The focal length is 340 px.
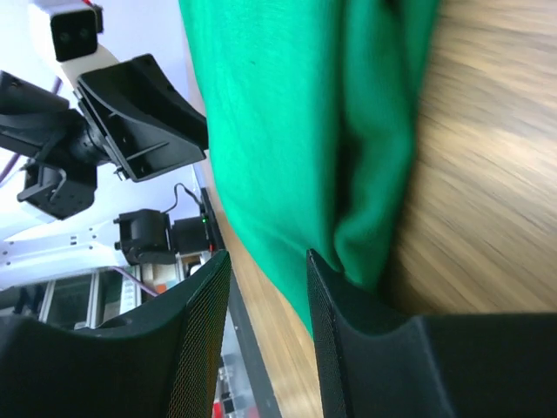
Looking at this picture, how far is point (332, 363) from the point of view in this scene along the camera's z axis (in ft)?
0.260

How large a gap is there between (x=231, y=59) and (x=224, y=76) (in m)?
0.022

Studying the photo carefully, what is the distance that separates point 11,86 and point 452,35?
37.9 centimetres

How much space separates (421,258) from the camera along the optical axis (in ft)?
0.309

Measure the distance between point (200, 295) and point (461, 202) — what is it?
0.234 feet

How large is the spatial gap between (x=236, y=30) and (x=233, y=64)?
1.8cm

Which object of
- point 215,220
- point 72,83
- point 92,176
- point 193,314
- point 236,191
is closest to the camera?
point 193,314

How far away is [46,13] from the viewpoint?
0.262 metres

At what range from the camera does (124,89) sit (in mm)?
310

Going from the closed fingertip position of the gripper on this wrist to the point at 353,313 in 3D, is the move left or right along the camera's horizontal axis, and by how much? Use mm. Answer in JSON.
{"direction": "right", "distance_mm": 23}

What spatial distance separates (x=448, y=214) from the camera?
82mm

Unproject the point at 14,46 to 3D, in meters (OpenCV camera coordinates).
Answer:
(-0.465, -0.286, 0.589)

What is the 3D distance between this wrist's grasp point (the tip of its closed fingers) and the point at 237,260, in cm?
27.6

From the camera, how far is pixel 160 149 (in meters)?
0.298

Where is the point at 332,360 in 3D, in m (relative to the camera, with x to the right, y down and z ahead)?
(0.012, 0.035, 0.079)

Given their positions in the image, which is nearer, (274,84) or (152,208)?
(274,84)

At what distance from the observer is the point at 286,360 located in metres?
0.262

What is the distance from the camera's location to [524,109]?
6.1 cm

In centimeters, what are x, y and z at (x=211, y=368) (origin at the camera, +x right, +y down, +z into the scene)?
(-2.2, 5.1, 10.9)

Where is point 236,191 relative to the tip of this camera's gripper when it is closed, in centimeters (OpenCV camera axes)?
(-2.3, -3.2, 7.2)

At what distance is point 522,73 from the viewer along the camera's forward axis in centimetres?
6.0

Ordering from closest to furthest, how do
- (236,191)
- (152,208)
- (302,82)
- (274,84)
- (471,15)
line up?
1. (471,15)
2. (302,82)
3. (274,84)
4. (236,191)
5. (152,208)

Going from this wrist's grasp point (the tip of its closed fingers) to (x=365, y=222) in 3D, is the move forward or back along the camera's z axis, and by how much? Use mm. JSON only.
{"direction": "back", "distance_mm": 42}

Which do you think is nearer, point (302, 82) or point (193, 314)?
point (193, 314)

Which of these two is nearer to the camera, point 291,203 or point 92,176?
point 291,203

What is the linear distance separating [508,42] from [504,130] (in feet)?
0.052
